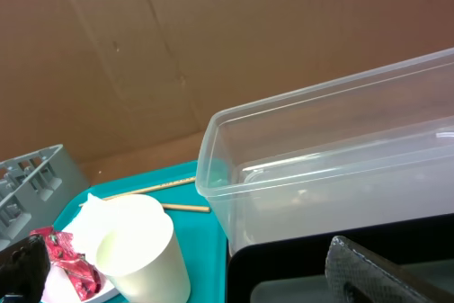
<question>Fingertips to the teal tray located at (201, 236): how far in cm?</question>
<answer>about 27.4 cm</answer>
